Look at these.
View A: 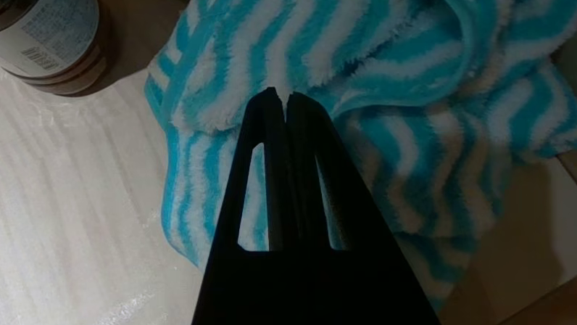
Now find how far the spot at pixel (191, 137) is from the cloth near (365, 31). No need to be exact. They're about 0.08 m apart.
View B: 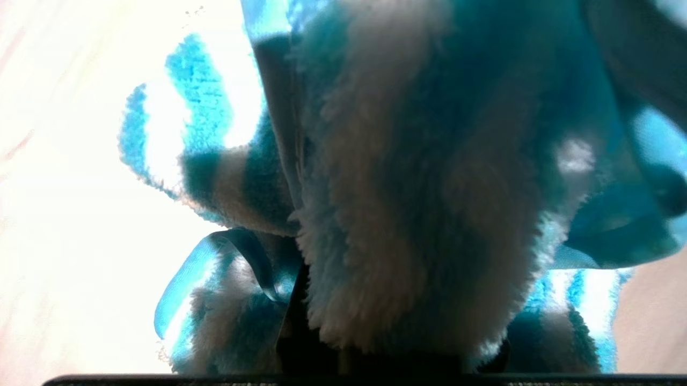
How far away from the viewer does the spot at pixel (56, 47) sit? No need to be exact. 0.14 m.
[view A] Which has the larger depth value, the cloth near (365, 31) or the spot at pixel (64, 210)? Looks like the spot at pixel (64, 210).
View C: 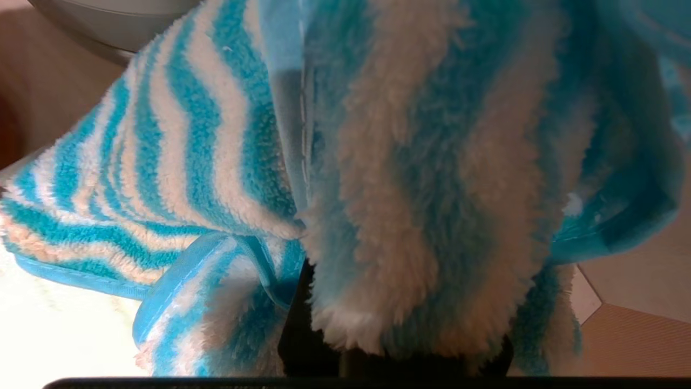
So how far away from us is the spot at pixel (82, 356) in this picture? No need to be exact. Close to 0.16 m.
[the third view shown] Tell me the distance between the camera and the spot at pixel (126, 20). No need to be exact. Somewhere near 0.13 m.
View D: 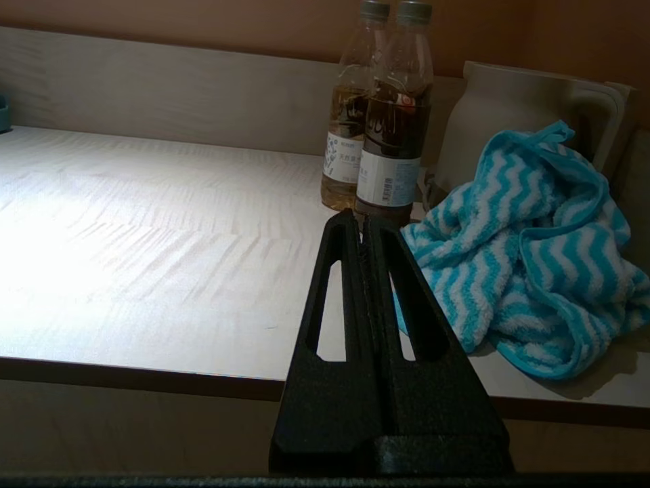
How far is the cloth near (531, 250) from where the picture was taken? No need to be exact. It's roughly 0.34 m from the lens.
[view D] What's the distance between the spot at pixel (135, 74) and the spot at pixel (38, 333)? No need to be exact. My estimate is 0.55 m.
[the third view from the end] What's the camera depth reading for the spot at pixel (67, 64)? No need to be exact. About 0.14 m from the camera.
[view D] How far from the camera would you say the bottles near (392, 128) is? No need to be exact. Its depth is about 0.44 m.
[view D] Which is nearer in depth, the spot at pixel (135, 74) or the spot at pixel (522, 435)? The spot at pixel (522, 435) is closer to the camera.
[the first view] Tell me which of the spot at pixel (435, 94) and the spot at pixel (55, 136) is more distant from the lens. The spot at pixel (55, 136) is the more distant one.
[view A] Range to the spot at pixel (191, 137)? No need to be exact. Roughly 0.19 m from the viewpoint.
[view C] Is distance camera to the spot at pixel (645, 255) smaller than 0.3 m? Yes
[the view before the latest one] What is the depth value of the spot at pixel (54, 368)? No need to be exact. Estimated at 0.16 m.
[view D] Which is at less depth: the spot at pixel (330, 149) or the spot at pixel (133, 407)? The spot at pixel (133, 407).
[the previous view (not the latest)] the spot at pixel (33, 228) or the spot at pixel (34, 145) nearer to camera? The spot at pixel (33, 228) is closer to the camera.
